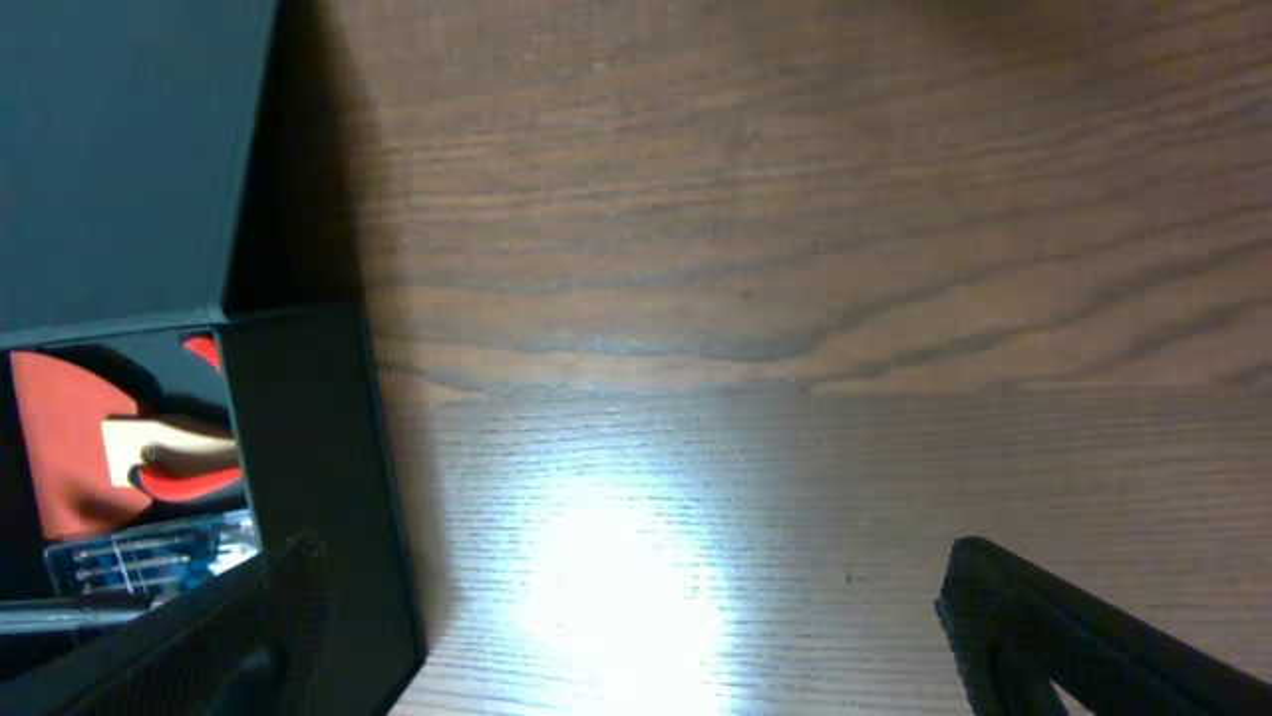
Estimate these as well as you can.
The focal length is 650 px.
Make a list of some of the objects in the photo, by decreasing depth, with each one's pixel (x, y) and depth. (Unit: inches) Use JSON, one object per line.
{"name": "clear plastic case", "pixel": [165, 559], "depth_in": 12.5}
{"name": "red plastic scraper", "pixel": [64, 406], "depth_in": 12.4}
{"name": "red and beige tool", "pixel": [175, 460], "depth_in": 12.1}
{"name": "black box", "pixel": [128, 128], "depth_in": 9.7}

